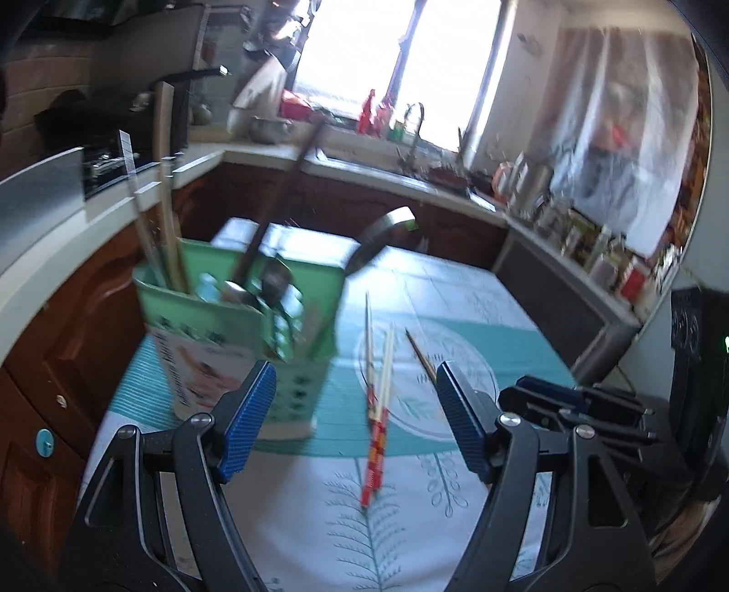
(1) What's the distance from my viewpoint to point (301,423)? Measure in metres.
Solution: about 0.22 m
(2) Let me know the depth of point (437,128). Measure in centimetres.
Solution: about 141 cm
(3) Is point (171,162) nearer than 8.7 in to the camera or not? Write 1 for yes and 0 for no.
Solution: 0
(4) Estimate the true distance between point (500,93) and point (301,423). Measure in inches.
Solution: about 71 in
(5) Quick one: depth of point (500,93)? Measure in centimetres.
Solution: about 119 cm
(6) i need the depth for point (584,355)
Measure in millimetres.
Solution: about 622 mm
